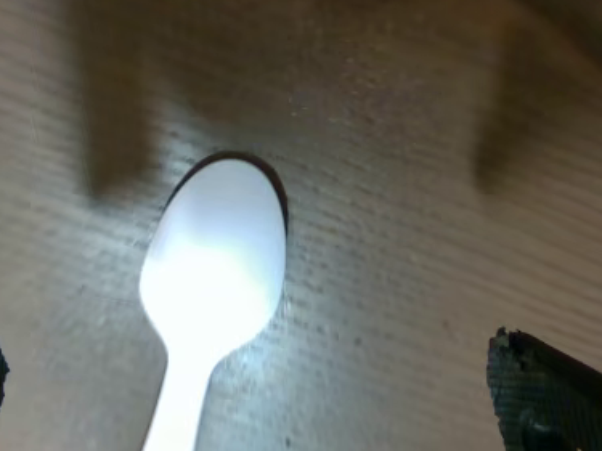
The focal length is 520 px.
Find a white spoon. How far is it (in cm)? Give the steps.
Pixel: (215, 254)
Opposite edges: (145, 311), (273, 311)
Size in pixels = 273 - 145 = 128 px
True size ≈ 3.1 cm
Distance = focal length * true size / size in pixels = 520 * 3.1 / 128 = 12.6 cm
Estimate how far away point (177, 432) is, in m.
0.152
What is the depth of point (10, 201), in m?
0.126
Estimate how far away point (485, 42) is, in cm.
10.4
